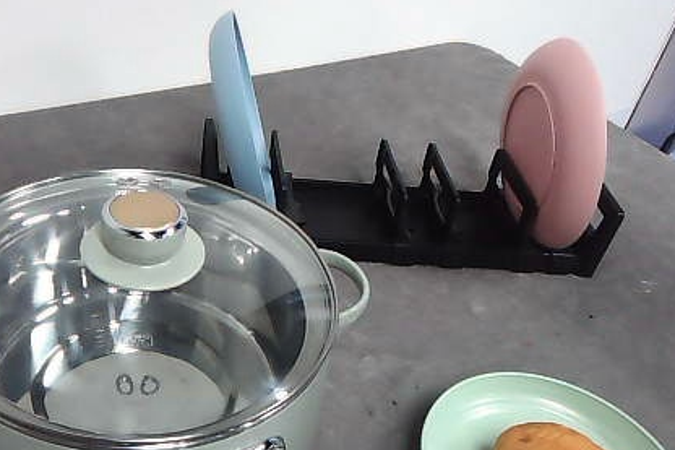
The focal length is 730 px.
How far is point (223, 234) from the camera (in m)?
0.524
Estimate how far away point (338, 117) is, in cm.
95.3
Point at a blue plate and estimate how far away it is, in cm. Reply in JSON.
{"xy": [239, 103], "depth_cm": 59.3}
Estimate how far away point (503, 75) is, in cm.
113.7
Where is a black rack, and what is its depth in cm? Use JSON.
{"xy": [430, 228], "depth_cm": 74.7}
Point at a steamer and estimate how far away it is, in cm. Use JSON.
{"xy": [124, 437], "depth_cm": 36.2}
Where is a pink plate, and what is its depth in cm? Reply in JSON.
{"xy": [555, 137], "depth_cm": 65.7}
